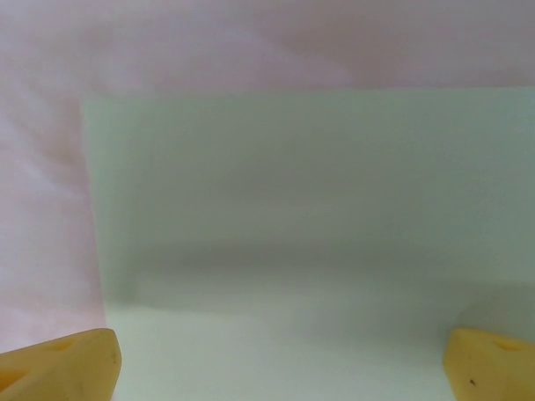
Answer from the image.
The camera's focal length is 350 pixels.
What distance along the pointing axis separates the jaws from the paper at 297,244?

Approx. 0.5 inches

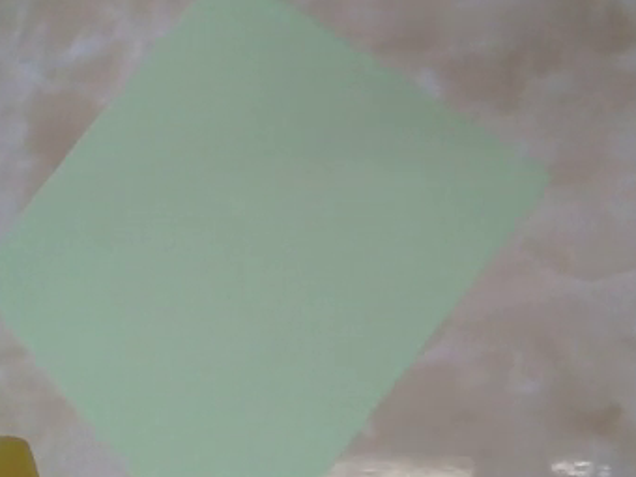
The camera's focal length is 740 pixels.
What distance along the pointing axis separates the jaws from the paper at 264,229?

Approx. 7.5 inches

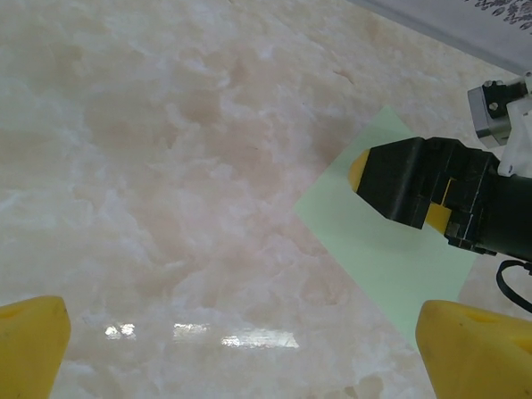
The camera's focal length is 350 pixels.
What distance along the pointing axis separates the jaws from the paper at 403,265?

Approx. 8.1 inches

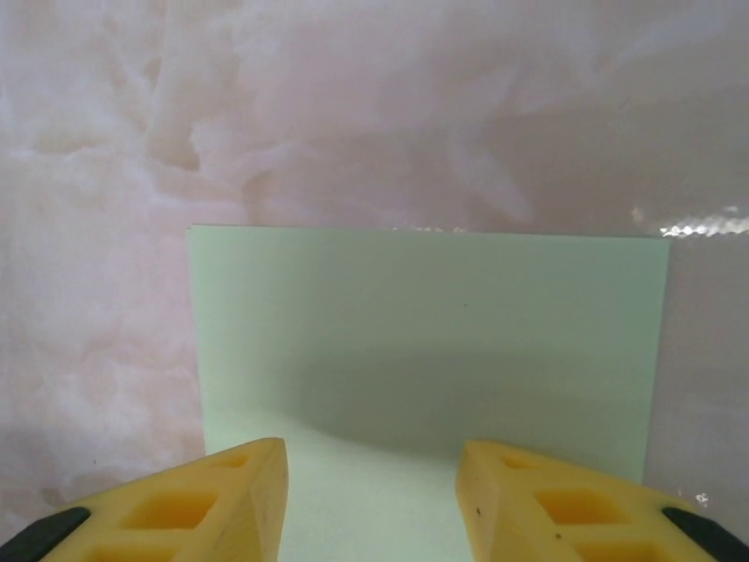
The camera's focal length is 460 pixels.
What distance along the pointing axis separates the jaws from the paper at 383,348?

Approx. 0.4 inches

